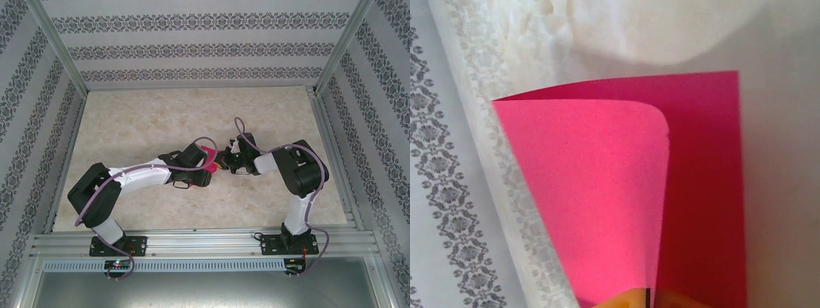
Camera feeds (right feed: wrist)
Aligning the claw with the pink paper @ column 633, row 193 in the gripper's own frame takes zero centimetres to the left and three centimetres up.
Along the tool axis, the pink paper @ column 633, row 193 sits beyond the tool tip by one centimetre.
